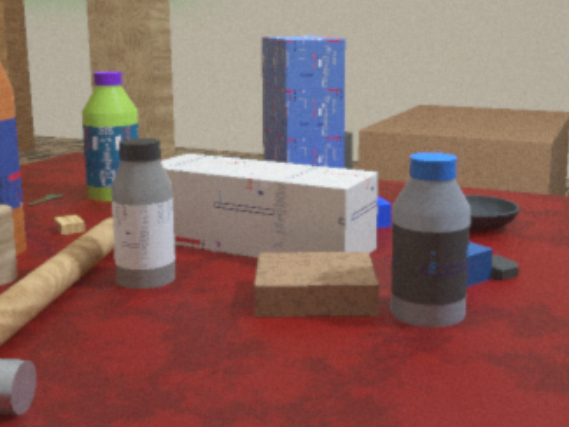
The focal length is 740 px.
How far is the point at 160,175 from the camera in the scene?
0.55m

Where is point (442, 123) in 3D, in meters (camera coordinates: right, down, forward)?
(0.457, -0.261, 2.118)

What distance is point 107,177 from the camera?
2.668 ft

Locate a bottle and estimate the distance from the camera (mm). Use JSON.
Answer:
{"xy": [429, 244], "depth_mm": 470}

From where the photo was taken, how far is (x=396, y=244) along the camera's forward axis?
0.49 m

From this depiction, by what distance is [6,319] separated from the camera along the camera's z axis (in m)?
0.46

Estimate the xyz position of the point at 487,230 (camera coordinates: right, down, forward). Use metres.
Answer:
(0.189, 0.015, 0.685)

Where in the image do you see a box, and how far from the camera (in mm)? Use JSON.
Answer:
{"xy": [303, 100], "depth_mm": 760}

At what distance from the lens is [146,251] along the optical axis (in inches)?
21.72

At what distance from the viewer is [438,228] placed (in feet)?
1.53

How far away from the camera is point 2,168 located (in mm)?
614

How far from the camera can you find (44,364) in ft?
1.45
